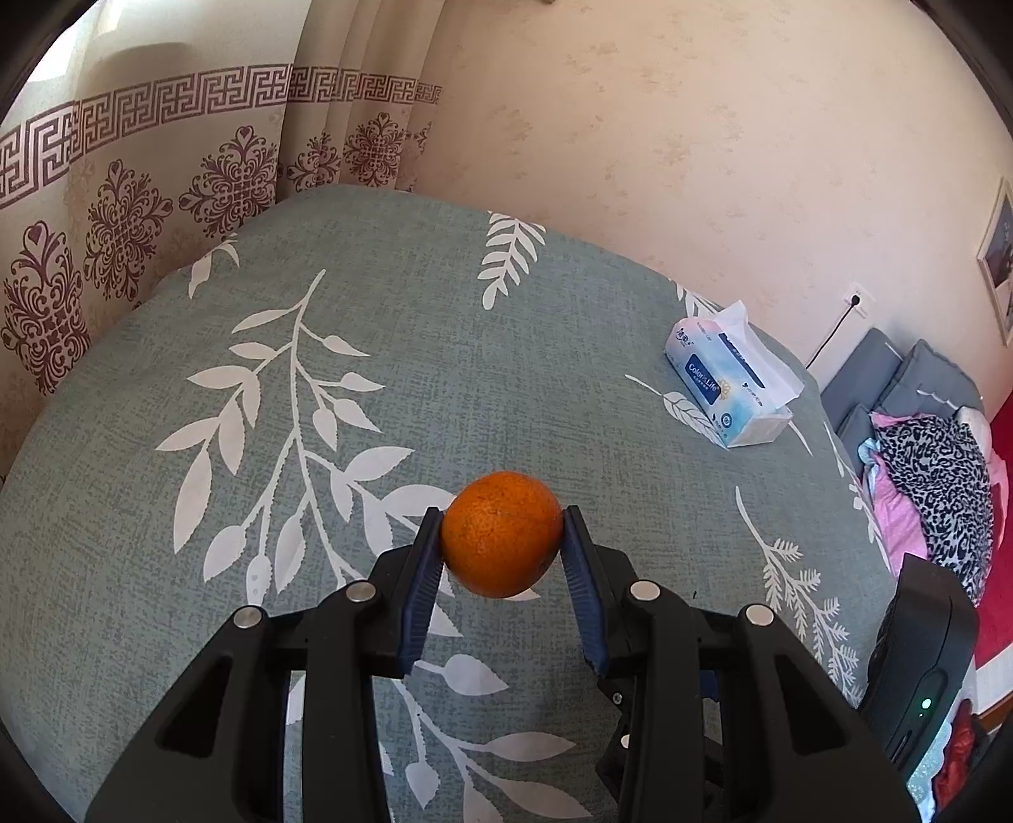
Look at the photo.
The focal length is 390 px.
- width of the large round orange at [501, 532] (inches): 1.5
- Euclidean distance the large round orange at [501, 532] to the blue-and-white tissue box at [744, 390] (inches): 11.0
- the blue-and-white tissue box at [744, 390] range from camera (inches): 11.2
